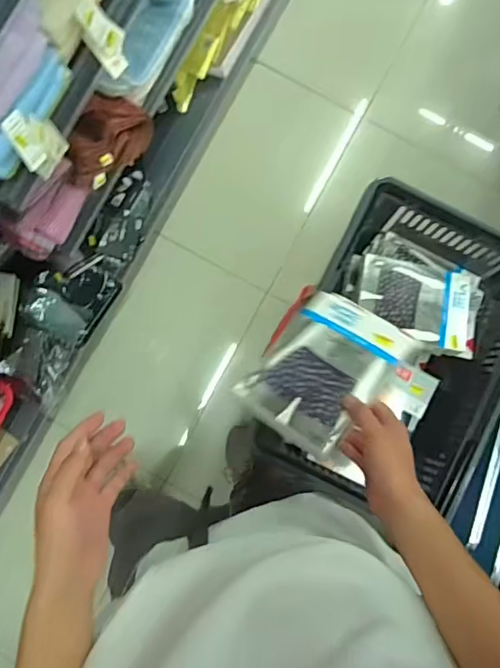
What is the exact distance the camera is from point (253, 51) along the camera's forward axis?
5.302ft

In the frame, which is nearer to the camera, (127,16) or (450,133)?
(127,16)

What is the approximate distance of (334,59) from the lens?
1.961 meters

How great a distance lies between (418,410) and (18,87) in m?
0.757

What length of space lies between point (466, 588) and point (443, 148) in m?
1.837

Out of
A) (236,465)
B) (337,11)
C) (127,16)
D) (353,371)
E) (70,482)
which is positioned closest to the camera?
(70,482)

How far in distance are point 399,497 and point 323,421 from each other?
0.376ft

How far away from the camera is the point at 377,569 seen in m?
0.485

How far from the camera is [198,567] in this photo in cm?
46.6

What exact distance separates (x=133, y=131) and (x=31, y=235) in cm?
30.5

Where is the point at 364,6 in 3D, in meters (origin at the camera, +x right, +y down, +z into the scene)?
(0.392, -1.123, 1.851)

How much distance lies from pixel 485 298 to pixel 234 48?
1.029m

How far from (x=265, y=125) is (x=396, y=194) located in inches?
54.03

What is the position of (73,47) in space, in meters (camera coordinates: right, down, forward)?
(-0.269, -0.436, 0.810)

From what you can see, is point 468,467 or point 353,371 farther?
point 468,467

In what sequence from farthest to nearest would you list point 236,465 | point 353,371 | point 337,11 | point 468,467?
point 337,11 > point 236,465 > point 468,467 > point 353,371

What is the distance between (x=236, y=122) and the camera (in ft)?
6.749

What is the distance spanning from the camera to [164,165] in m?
1.471

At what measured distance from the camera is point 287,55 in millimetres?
1952

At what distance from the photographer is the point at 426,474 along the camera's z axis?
1.033 metres

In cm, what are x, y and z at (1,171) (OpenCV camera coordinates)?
(-36.4, -23.8, 77.3)

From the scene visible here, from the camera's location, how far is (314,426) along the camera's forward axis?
582 mm

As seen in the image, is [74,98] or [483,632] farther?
[74,98]
